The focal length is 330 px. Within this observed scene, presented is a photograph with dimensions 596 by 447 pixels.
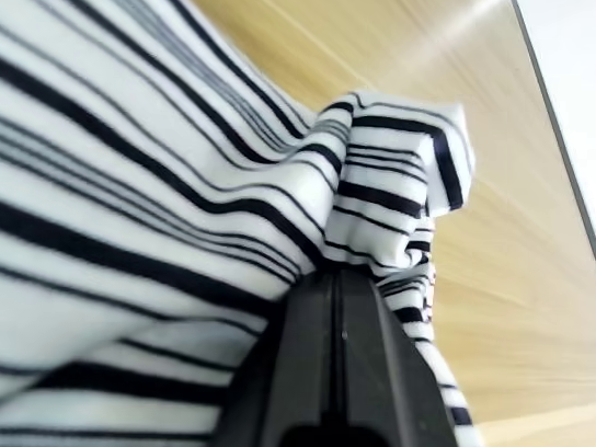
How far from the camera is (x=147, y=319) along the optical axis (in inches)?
3.07

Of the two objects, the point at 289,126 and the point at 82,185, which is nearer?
the point at 82,185

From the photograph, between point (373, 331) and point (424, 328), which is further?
point (424, 328)

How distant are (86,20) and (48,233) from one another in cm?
5.2

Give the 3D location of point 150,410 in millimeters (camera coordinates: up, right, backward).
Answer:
(-43, -34, -74)

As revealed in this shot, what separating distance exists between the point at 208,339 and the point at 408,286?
5.7cm

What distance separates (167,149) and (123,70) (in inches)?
0.83

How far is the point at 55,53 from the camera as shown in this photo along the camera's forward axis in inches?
3.14

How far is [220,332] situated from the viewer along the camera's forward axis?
0.083 m

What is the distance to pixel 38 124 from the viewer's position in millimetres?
76

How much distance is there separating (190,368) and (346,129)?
0.078 m

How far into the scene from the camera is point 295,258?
0.278 ft

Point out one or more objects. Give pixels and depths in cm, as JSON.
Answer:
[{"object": "striped cloth", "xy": [110, 192], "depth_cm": 8.1}]

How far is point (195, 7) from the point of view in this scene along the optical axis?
11.3 centimetres

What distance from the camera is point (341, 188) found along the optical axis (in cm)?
9.3

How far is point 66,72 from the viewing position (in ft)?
0.264

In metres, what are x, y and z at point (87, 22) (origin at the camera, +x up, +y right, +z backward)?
(0.048, -0.050, -0.085)
